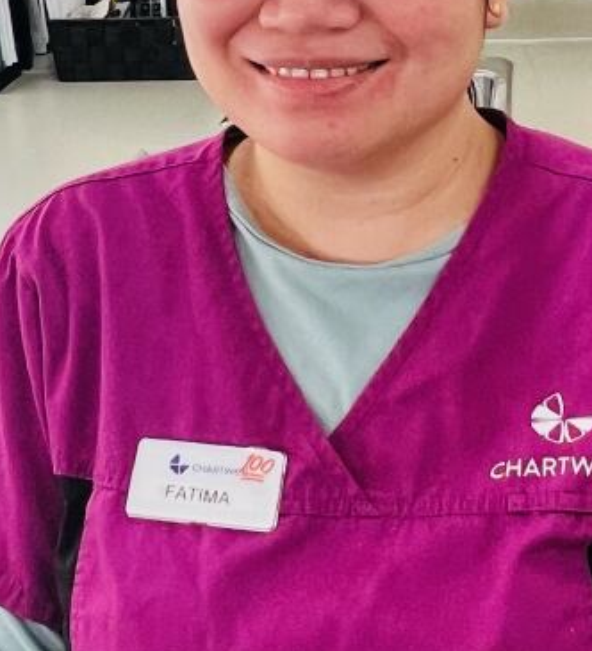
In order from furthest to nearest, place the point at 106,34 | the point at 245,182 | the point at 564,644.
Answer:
the point at 106,34
the point at 245,182
the point at 564,644

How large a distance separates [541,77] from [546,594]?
5.06ft

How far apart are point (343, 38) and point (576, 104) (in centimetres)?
128

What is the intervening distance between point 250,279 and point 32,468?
0.60 feet

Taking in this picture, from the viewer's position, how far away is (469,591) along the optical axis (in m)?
0.93

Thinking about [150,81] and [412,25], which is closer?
[412,25]

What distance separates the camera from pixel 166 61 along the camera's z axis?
2536 mm

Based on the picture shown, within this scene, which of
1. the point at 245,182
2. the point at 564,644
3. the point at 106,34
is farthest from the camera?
the point at 106,34

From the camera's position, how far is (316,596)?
3.09ft

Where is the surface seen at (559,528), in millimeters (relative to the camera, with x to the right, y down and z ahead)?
(154, 119, 928)

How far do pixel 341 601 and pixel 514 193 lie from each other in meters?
0.28

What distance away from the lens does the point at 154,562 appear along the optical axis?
3.21 feet

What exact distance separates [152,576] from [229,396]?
4.7 inches

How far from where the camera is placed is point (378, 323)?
101cm

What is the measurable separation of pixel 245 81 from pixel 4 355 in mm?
232

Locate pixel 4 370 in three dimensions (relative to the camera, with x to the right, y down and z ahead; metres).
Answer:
(-0.18, 0.03, 1.04)

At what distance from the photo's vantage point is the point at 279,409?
988mm

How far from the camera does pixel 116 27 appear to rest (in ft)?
8.22

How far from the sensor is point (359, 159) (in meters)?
1.01

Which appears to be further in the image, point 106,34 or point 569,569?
point 106,34

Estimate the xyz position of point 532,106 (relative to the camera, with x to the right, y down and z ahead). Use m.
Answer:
(0.33, -0.31, 2.23)

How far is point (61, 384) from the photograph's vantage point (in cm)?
102
